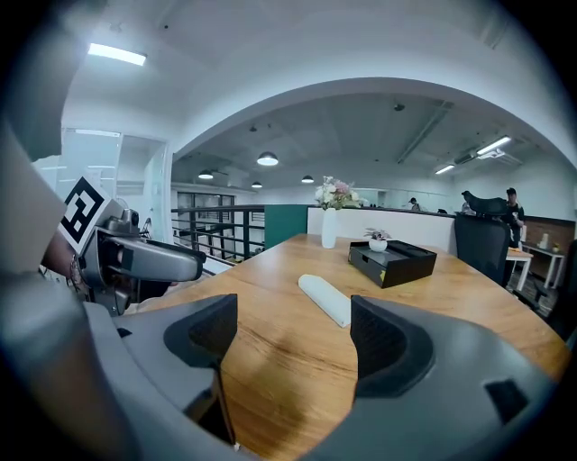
distance from camera to the case at pixel (325, 299), in cm? Round it. Say it as you would aloud.
twenty-six centimetres
distance from camera to the point at (303, 153), in cm? Round it. Say it as you would aloud.
four hundred forty-nine centimetres
distance from camera to the point at (207, 143), in cm? Round it. Say it as you would aloud.
three hundred fifty-one centimetres
distance from camera to the point at (339, 207), in cm? Round it. Say it as you would aloud.
sixty-six centimetres
distance from camera to the point at (300, 149), in cm? Round it. Say it as you would aloud.
four hundred twenty-four centimetres
